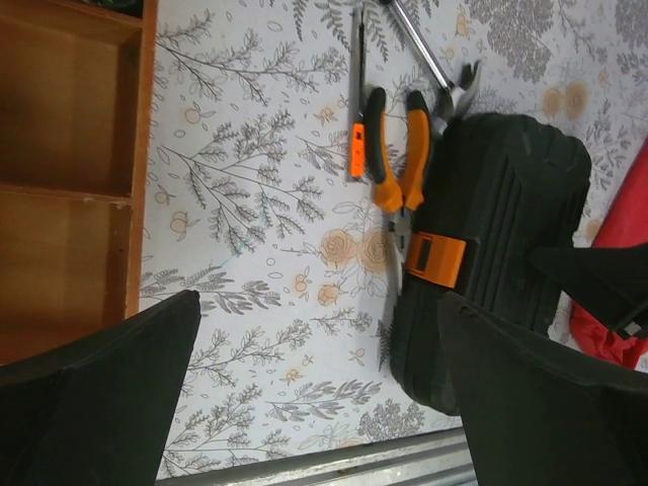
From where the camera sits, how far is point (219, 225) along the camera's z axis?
26.5 centimetres

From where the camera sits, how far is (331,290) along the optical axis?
315 mm

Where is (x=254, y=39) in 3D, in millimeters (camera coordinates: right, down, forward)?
(-47, -135, 254)

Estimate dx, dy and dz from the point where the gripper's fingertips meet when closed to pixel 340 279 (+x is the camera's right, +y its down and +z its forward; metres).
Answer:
(0.015, 0.007, 0.169)

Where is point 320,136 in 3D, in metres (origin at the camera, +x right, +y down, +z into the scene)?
(-0.004, -0.082, 0.287)

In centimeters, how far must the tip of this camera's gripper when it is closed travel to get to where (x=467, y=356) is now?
5.7

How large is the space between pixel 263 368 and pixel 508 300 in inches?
8.00

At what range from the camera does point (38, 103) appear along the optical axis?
8.09 inches

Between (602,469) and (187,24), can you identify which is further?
(187,24)

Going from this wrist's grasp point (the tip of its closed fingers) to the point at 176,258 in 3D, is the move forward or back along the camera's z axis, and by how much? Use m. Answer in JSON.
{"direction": "forward", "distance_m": 0.106}

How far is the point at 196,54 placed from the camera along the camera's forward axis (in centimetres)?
23.9

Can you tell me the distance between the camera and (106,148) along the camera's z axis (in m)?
0.223

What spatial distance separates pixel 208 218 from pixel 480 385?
20.2 cm

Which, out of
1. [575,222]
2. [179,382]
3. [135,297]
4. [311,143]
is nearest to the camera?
[179,382]

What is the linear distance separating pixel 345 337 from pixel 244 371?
0.088m

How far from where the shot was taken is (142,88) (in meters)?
0.188

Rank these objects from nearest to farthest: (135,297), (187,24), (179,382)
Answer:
(179,382) < (135,297) < (187,24)

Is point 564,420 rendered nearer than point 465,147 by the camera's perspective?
Yes

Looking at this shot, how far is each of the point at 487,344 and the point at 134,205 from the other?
0.172 metres

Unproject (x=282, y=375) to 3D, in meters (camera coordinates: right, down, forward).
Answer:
(-0.034, 0.099, 0.309)

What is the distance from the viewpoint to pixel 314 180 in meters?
0.291

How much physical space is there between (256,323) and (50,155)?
0.165m

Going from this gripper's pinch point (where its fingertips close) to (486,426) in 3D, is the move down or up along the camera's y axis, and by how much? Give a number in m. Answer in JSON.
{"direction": "down", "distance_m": 0.030}

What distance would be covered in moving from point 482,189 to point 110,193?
0.247 meters

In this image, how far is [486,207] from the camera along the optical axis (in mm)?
289

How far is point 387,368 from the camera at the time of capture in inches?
14.13

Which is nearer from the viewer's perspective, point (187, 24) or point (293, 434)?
point (187, 24)
